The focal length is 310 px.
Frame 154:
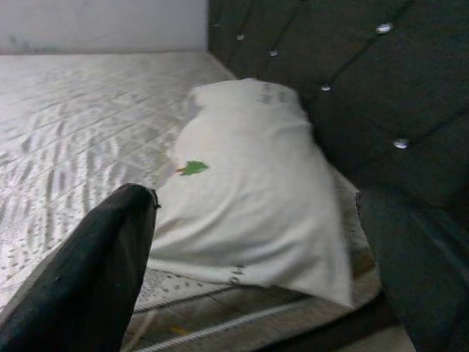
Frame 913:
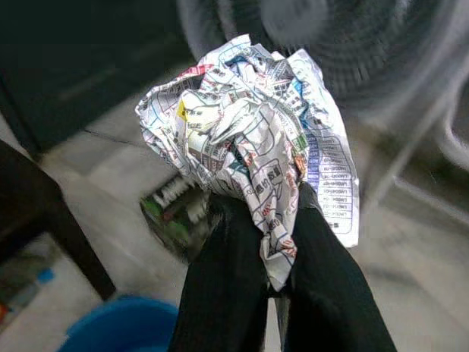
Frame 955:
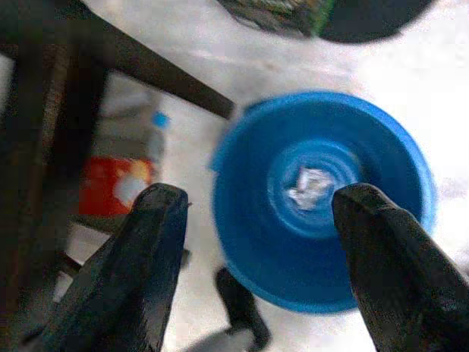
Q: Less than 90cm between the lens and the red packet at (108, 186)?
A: Yes
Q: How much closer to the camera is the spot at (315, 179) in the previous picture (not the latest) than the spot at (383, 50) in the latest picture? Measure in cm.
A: 44cm
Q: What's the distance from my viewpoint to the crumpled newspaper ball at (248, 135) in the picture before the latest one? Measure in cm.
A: Approx. 7cm
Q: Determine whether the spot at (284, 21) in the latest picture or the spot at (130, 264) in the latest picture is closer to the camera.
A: The spot at (130, 264) in the latest picture
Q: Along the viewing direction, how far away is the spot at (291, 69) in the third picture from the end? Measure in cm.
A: Approx. 89cm
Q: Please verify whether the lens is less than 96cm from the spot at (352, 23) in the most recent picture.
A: Yes
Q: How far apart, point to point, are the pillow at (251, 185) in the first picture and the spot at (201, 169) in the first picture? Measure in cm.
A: Approx. 9cm
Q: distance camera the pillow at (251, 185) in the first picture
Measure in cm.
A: Approx. 48cm
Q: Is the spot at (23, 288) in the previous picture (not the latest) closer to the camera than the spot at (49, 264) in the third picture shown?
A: No
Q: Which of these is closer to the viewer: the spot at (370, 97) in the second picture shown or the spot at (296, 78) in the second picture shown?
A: The spot at (296, 78) in the second picture shown
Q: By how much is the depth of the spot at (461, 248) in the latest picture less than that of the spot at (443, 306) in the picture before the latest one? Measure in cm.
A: 28cm
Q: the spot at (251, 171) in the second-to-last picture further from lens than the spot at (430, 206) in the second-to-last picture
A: No
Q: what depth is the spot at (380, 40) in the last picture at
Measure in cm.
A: Approx. 55cm
